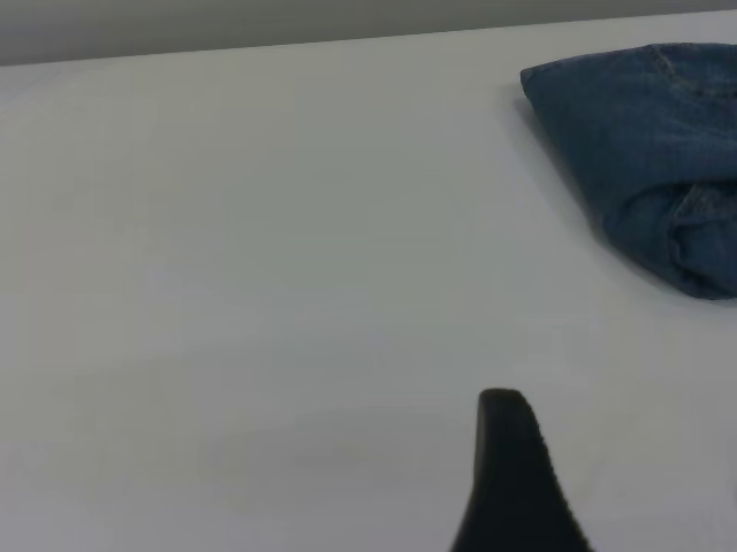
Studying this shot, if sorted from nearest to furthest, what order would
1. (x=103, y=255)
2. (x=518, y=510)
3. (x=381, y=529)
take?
1. (x=518, y=510)
2. (x=381, y=529)
3. (x=103, y=255)

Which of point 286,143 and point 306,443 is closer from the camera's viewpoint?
point 306,443

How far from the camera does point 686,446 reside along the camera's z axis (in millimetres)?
463

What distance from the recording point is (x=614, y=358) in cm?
50.1

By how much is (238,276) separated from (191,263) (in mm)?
39

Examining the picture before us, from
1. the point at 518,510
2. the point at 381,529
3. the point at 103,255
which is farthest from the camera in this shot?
the point at 103,255

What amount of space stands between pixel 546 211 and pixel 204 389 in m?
0.306

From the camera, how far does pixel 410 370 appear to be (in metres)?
0.493

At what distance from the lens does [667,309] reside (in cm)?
52.5

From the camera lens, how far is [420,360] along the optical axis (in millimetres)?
498

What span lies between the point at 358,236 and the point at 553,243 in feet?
0.509

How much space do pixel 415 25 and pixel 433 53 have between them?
0.233ft

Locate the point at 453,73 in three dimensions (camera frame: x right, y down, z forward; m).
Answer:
(0.075, -0.206, 0.686)

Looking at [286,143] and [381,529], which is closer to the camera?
[381,529]

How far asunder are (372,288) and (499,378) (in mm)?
117

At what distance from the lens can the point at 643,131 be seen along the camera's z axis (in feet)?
1.849

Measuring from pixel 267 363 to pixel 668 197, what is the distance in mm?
322

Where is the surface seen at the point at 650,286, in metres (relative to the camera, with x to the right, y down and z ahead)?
(0.208, 0.002, 0.538)

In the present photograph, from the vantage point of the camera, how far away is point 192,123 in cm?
64.0

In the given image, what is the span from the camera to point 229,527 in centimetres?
43.0

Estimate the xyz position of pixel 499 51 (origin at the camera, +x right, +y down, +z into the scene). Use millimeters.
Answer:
(123, -233, 707)

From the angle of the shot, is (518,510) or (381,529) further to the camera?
(381,529)

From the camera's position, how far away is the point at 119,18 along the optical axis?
0.715 m
